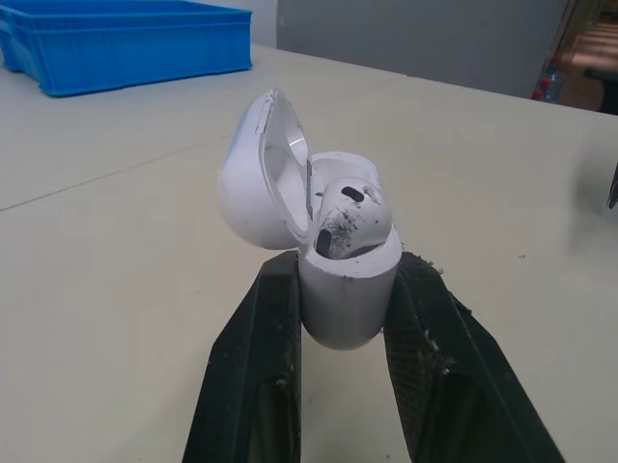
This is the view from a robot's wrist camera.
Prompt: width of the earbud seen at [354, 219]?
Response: ~1.4 cm.

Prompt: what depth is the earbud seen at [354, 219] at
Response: ~6.9 cm.

